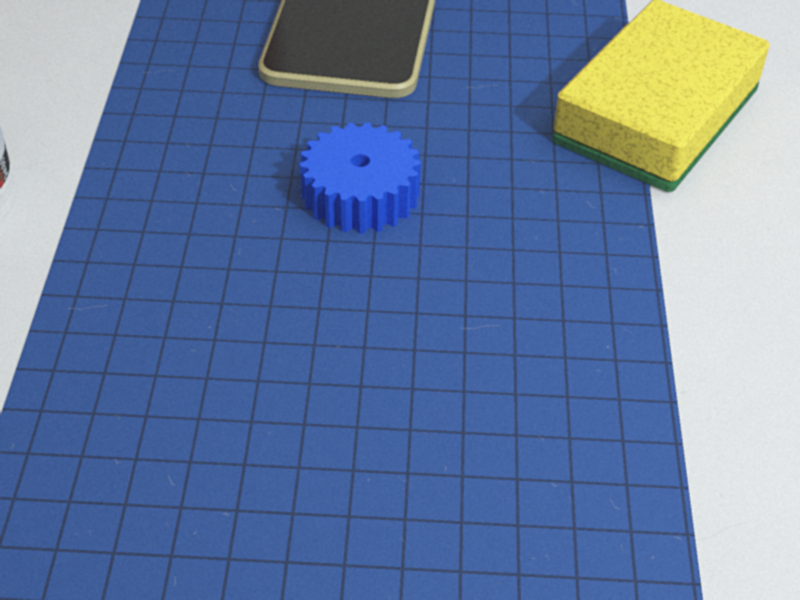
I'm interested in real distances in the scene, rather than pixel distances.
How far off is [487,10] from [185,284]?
24.2 cm

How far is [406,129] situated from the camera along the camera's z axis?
59.5cm

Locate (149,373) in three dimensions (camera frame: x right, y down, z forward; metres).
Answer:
(-0.097, 0.028, 0.490)

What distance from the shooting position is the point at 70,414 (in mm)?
476

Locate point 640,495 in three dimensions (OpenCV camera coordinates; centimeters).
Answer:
(8.6, 7.0, 45.6)

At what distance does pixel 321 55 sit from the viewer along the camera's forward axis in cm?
62.0

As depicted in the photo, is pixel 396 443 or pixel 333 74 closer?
pixel 396 443

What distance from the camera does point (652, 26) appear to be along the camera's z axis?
0.61 meters

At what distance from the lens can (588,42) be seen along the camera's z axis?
0.65 metres

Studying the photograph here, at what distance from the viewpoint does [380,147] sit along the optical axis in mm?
557

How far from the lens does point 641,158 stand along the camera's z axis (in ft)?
1.85

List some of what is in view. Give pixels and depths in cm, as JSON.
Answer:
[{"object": "sponge", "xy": [660, 94], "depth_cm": 57.0}]

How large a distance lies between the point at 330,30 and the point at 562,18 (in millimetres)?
122

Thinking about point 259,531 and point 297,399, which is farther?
point 297,399

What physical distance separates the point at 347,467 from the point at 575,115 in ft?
0.67

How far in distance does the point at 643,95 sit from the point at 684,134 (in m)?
0.03

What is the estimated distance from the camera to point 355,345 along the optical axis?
0.50 metres

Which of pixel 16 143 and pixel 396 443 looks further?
pixel 16 143
